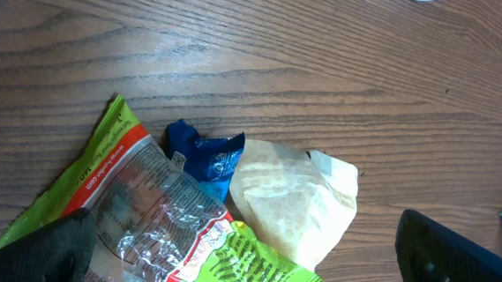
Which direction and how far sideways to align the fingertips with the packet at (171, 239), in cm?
left by 3.9 cm
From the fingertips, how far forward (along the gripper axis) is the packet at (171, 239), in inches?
1.8 in
